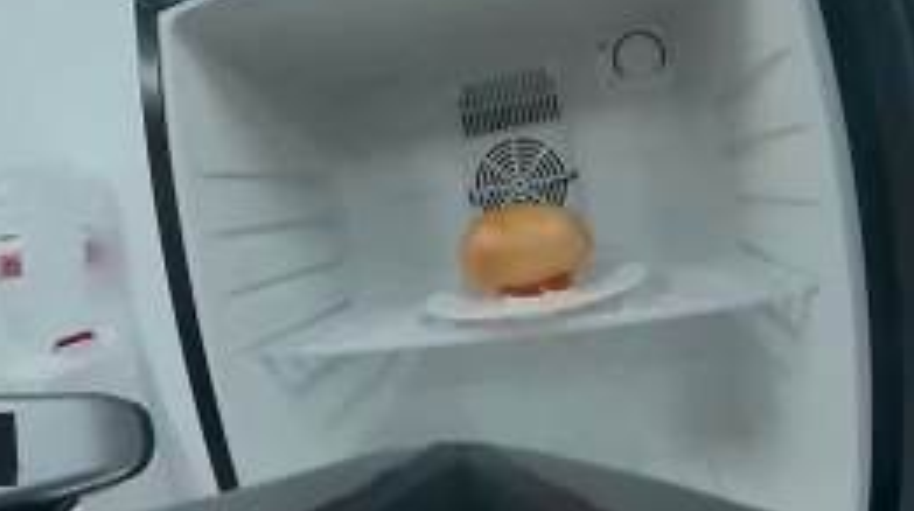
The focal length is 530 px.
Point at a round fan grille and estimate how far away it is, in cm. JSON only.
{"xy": [520, 169], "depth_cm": 46.7}
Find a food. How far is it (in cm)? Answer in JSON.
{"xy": [520, 250], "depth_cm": 35.4}
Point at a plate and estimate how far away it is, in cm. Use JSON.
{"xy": [471, 313], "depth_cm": 32.2}
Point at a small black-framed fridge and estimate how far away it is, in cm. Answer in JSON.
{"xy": [828, 40], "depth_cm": 22.3}
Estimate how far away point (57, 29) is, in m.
1.246
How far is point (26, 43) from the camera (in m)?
1.287
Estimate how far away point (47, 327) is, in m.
1.034
